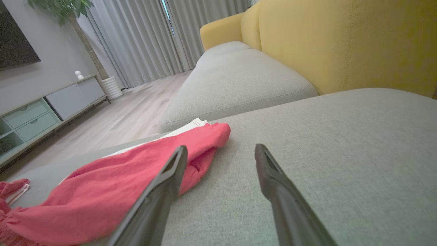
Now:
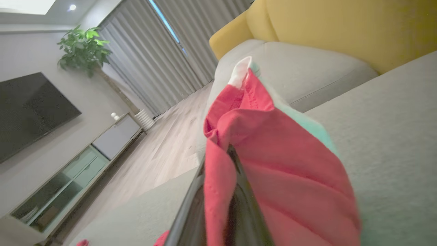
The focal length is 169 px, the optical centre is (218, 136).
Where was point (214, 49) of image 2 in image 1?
[203, 39]
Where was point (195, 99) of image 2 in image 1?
[172, 82]
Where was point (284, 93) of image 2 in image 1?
[247, 93]
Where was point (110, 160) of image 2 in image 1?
[63, 120]
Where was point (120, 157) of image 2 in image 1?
[74, 120]
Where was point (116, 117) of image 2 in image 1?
[80, 77]
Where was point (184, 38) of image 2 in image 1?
[176, 17]
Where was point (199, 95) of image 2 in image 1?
[177, 79]
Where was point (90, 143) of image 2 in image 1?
[43, 96]
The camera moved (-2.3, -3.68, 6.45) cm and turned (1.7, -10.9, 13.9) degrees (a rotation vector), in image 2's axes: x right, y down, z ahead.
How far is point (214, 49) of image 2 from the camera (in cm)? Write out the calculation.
Match in image 1: (203, 39)
Lens distortion: small
With the camera's turn undone = (203, 39) rotated by (-1.7, 10.9, -13.9) degrees = (213, 49)
Disparity in x = 213 - 214 = -1 px, too small to triangulate
Estimated depth ≈ 246.4 cm
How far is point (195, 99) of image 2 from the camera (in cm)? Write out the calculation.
Match in image 1: (172, 82)
Lens distortion: small
With the camera's turn undone = (172, 82) rotated by (-1.7, 10.9, -13.9) degrees = (195, 98)
Disparity in y = 98 - 99 = -1 px, too small to triangulate
Estimated depth ≈ 291.9 cm
